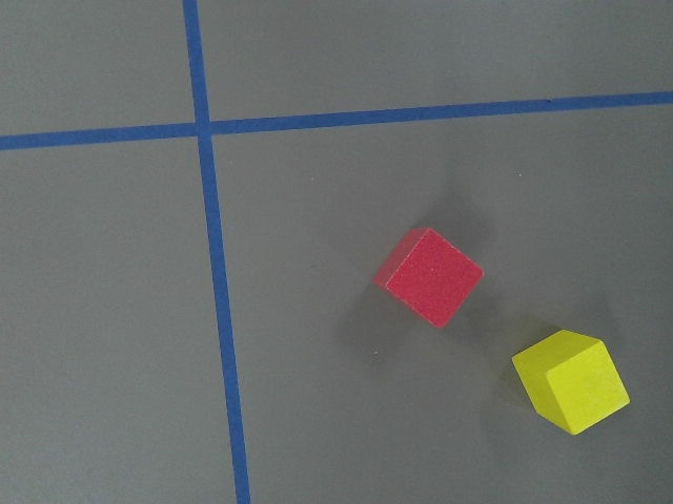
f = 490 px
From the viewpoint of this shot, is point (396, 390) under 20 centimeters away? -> nope
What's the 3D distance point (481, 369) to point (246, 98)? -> 27.3 centimeters
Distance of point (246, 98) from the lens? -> It's roughly 35.6 centimeters from the lens.
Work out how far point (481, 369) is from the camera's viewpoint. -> Somewhere near 38.4 centimeters.
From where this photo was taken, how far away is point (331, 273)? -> 36.7 centimeters from the camera.
